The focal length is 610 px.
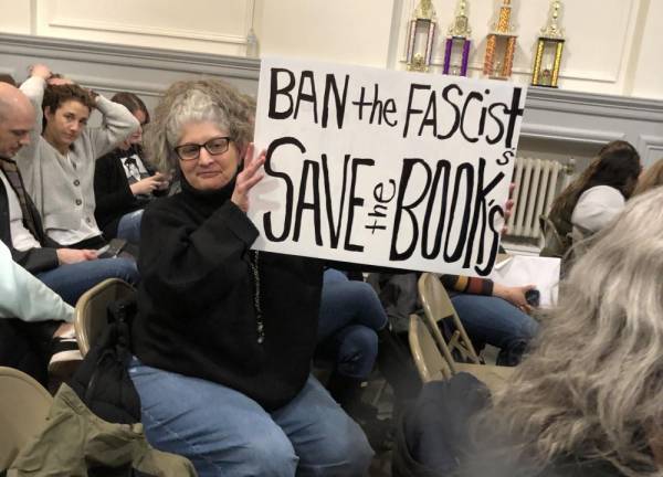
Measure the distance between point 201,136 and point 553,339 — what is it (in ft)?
3.19

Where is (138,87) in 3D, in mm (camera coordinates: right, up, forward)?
(-1469, 1149, 4621)

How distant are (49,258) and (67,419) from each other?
1278 mm

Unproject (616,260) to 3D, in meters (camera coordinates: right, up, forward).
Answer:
(0.35, -0.03, 0.74)

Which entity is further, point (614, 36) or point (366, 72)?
point (614, 36)

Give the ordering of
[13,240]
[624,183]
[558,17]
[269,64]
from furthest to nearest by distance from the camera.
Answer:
[558,17] > [624,183] > [13,240] > [269,64]

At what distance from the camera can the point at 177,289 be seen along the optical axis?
1377mm

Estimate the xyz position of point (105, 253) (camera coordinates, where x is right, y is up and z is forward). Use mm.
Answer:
(-964, -64, 2588)

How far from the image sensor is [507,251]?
16.1 ft

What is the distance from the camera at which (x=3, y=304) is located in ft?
5.63

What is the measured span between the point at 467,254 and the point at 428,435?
51 cm

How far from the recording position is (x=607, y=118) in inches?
179

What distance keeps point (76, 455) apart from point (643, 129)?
15.1 ft

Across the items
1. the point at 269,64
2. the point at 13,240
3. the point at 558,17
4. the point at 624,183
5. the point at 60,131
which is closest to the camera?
the point at 269,64

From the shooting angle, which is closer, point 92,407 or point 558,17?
point 92,407

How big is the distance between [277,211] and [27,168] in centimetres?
157

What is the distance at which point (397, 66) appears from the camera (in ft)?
15.3

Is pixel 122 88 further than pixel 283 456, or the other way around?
pixel 122 88

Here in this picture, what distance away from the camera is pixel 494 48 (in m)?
4.55

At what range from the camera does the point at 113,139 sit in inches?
121

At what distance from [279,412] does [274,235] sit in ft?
1.56

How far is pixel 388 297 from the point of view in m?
2.29

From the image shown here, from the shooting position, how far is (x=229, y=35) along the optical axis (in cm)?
462
